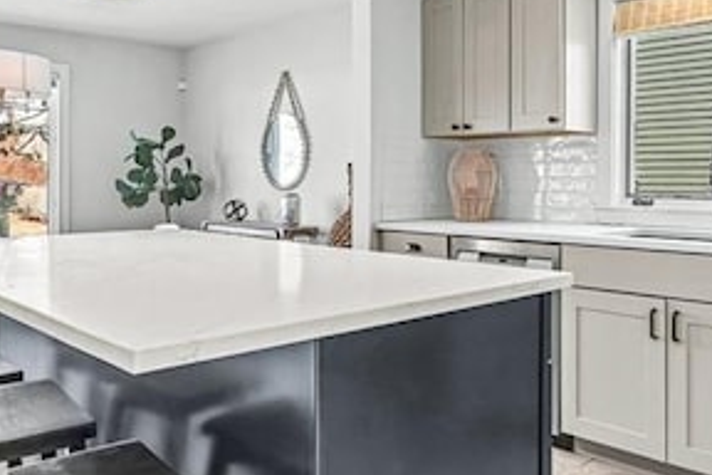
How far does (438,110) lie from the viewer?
13.2 ft

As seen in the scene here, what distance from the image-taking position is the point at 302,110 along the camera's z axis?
18.6 ft

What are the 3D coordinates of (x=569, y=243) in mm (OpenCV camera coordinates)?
(898, 22, 2953)

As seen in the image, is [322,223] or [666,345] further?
[322,223]

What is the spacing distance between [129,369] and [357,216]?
3.01m

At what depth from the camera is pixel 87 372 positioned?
211 centimetres

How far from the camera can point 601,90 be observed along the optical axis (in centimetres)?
355

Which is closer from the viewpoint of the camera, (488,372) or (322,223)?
(488,372)

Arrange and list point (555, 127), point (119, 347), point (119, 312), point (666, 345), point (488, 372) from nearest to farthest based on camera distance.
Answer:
point (119, 347) → point (119, 312) → point (488, 372) → point (666, 345) → point (555, 127)

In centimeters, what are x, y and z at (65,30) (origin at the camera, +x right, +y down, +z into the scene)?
(-238, -174, 631)

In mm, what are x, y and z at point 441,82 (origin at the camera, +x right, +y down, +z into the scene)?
(489, -875, 4005)

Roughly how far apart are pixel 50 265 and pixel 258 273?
605mm

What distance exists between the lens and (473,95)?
12.6ft

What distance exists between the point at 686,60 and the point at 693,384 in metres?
1.59

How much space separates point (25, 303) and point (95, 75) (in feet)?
18.4

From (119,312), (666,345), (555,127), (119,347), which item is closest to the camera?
(119,347)

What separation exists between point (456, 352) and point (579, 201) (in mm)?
2470

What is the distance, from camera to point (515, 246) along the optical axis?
317 cm

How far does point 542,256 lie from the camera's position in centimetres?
308

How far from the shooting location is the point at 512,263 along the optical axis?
314 centimetres

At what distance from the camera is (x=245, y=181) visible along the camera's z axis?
20.9 ft

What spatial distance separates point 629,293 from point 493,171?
1.45m

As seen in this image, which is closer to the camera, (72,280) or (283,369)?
(283,369)
